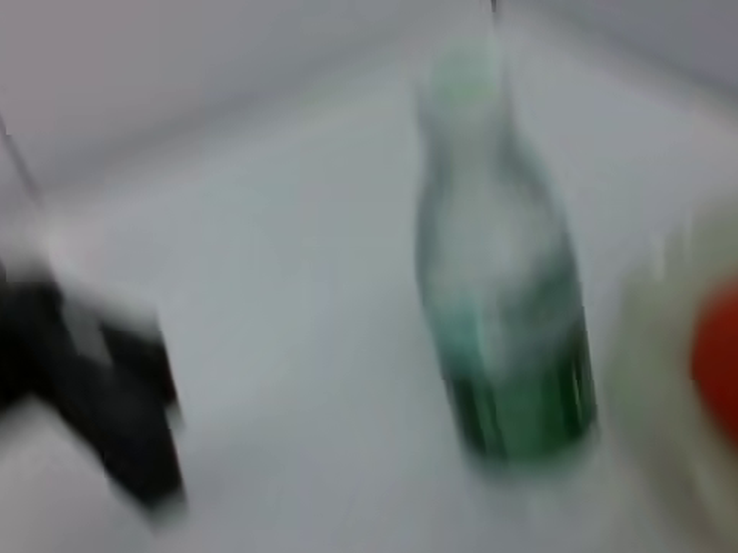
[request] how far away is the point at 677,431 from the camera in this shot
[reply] 34.4 cm
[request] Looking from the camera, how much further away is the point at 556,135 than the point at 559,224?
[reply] 28.8 cm
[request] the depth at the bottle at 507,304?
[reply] 32.2 cm
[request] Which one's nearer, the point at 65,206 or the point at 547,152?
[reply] The point at 547,152
